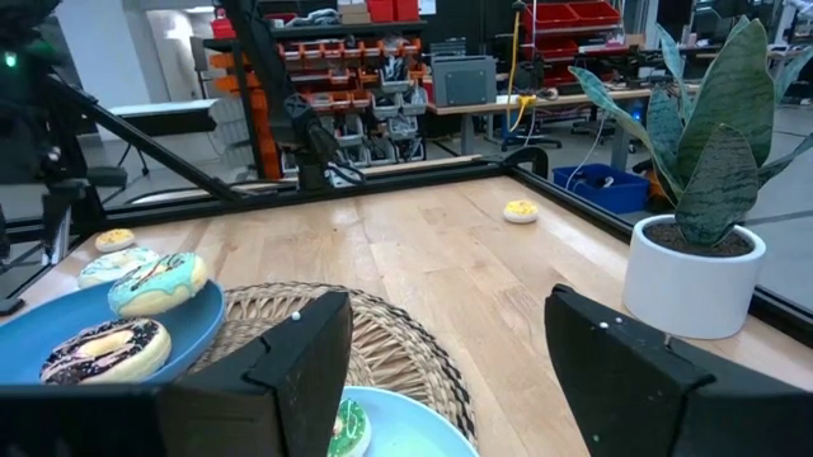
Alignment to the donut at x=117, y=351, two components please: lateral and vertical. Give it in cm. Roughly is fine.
To line the gripper up with the donut at x=117, y=351, it should move 23 centimetres to the left and 14 centimetres down.
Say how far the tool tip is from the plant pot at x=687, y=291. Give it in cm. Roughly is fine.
The distance separating the plant pot from the fingertips is 31 centimetres.
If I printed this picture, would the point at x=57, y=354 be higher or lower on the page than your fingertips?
The point at x=57, y=354 is lower in the picture.
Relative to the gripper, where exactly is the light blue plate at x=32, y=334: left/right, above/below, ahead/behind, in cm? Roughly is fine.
Relative to the gripper's fingertips, the light blue plate at x=32, y=334 is positioned 34 centimetres to the left, 15 centimetres down and 20 centimetres forward.
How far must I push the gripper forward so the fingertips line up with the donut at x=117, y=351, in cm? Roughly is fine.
The fingertips would draw level with the donut at x=117, y=351 after a forward move of 16 centimetres.
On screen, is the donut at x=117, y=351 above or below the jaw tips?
In the photo, the donut at x=117, y=351 is below the jaw tips.
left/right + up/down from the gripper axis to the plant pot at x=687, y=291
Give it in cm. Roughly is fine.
The in-plane displacement from the gripper axis to the plant pot at x=687, y=291 amounts to 21 centimetres to the right and 10 centimetres down.
